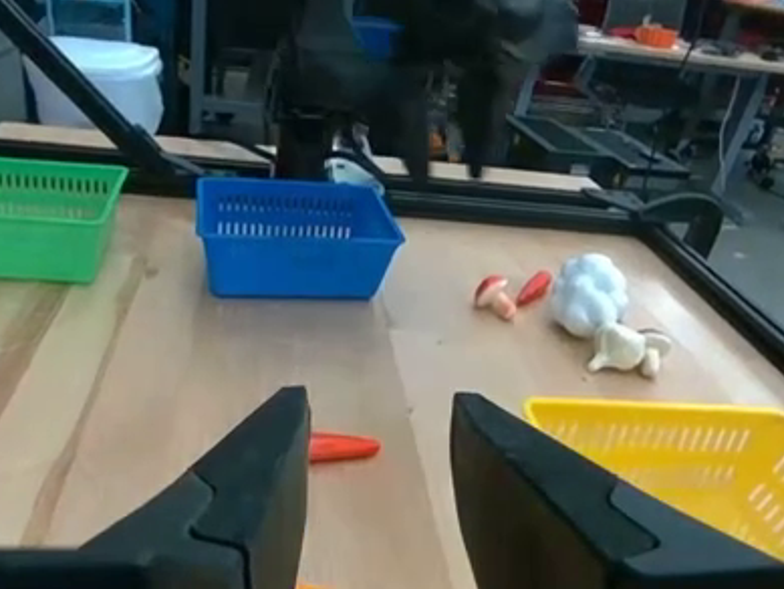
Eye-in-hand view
| fingertips to the yellow tray at pixel [738, 468] (mm; count right and down and forward as positive) | +216, +153, +204 |
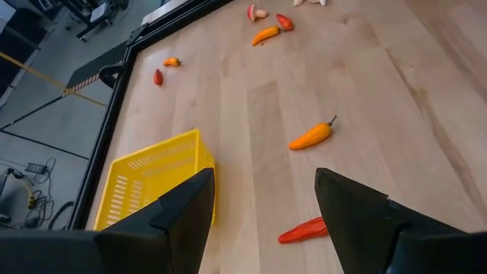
| fingertips to the red pepper at pixel [284, 21] (mm; positive means right and down and forward) | +52, -99, +339 |
